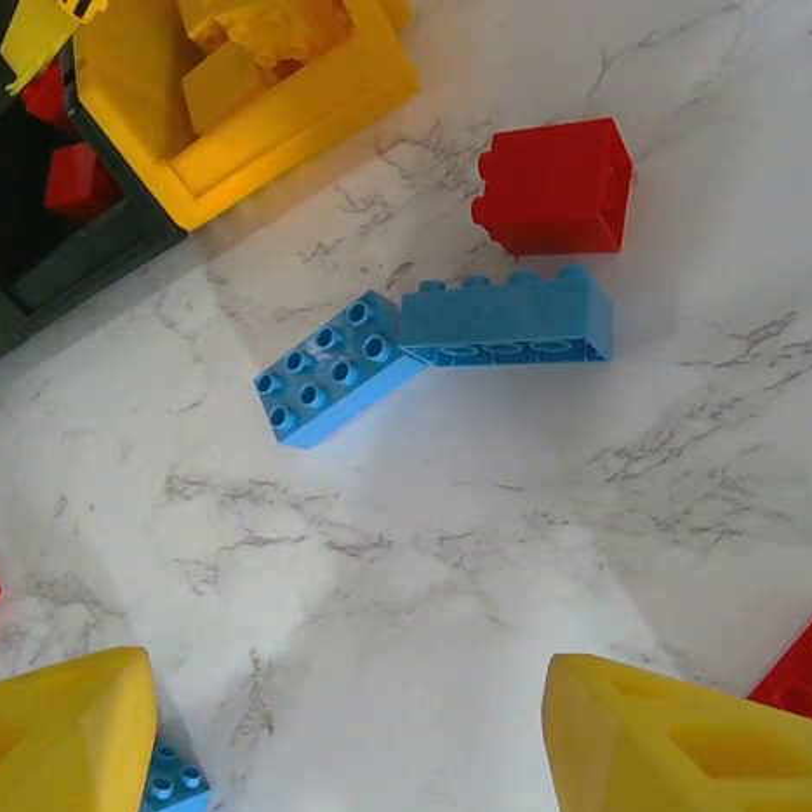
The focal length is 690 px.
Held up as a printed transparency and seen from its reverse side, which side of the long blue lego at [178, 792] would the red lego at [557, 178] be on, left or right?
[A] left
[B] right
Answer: A
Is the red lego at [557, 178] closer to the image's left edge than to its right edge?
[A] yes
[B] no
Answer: B
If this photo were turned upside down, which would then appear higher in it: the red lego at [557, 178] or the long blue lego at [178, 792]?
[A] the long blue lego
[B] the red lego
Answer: A
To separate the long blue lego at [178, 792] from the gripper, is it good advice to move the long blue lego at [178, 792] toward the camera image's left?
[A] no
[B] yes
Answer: B
